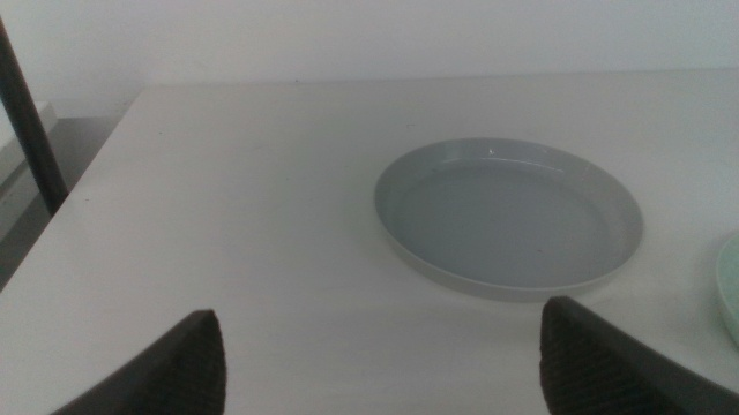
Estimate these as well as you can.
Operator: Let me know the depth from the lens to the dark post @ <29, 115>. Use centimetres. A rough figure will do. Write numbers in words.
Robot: Thirty-eight centimetres
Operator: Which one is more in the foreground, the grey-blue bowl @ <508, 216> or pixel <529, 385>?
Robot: Pixel <529, 385>
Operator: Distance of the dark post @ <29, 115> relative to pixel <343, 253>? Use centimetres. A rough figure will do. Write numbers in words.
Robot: Twenty-five centimetres
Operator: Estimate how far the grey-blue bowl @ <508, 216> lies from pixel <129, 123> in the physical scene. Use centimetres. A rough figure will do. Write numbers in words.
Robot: Thirty-eight centimetres
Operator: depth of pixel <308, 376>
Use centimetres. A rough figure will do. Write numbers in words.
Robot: Twenty-seven centimetres
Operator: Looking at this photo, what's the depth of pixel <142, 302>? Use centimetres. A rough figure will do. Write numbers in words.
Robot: Thirty-two centimetres
